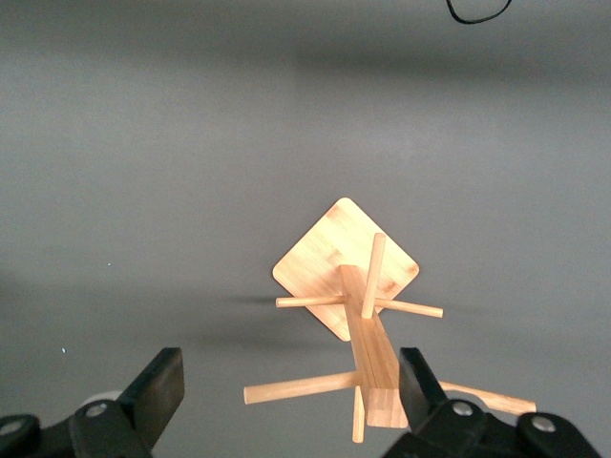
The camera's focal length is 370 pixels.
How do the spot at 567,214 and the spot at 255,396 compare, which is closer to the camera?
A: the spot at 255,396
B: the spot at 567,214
A: the spot at 255,396
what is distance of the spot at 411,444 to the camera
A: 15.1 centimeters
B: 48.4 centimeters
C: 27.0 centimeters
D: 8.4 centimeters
D: 8.4 centimeters
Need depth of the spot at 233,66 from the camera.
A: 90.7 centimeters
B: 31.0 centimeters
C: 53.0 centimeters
C: 53.0 centimeters
